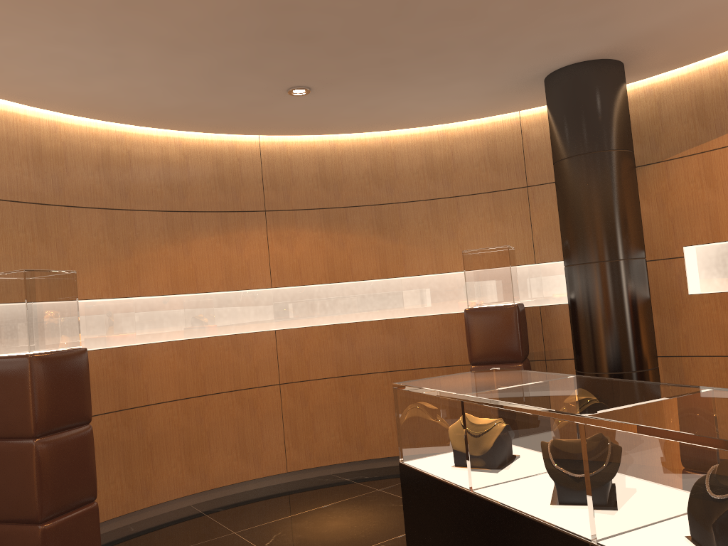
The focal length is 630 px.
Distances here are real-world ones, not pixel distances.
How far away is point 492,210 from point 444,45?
223 cm

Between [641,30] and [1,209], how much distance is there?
4.67 meters

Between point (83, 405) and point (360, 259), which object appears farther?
point (360, 259)

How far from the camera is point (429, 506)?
2.74 metres

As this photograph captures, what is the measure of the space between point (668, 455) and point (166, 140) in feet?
16.7

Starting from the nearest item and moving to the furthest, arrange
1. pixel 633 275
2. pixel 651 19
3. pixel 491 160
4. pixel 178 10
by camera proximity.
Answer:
1. pixel 178 10
2. pixel 651 19
3. pixel 633 275
4. pixel 491 160

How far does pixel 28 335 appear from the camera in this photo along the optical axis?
3.70 meters

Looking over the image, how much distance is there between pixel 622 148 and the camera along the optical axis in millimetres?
4797

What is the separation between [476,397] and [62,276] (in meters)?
2.87

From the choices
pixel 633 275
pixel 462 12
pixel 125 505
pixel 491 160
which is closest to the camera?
pixel 462 12

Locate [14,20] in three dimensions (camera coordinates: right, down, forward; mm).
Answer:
(-1893, -1365, 3416)

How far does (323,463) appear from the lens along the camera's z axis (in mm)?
6066

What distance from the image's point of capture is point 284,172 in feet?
20.3

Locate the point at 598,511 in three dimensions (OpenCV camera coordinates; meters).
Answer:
(0.68, 0.69, 1.82)

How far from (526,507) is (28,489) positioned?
2932 millimetres

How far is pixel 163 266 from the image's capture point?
5.53 m

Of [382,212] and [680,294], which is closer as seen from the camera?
[680,294]

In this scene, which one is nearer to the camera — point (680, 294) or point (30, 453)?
point (30, 453)

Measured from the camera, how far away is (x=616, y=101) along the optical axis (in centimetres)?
481

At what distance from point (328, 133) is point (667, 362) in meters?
3.71

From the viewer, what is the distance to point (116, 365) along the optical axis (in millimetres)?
5155

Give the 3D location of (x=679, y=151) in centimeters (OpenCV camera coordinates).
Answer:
(265, -102, 529)

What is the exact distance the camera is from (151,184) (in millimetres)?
5534
